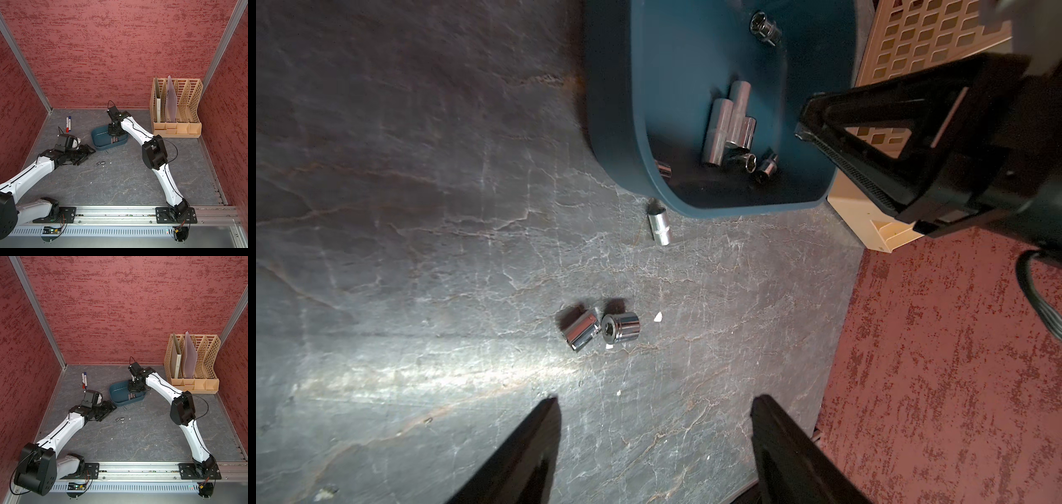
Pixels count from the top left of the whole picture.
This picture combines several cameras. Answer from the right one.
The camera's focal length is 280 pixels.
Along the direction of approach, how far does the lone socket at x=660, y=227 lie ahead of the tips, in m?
0.13 meters.
